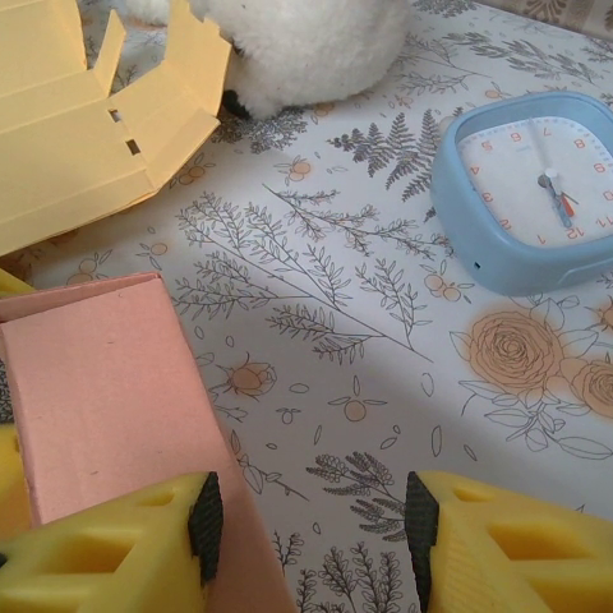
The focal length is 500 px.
Prompt: Tool tip moves 0.1 m along its heading. Still short of the white plush toy at (307, 51) afterwards?
Response: yes

Prompt: What's the approach distance from the fingertips to the small blue rounded-square clock at (548, 192)?
Response: 0.161 m

Prompt: What lateral offset separates the paper box at (116, 420) from the gripper's fingertips?
Response: 0.041 m to the left

Prompt: How far does the TCP still need to travel forward to reach the level of the paper box at (116, 420)?
Response: 0.014 m

Prompt: Tell me if the tool tip is pointed at the white plush toy at (307, 51) with no more than 0.05 m of miss.
Response: no

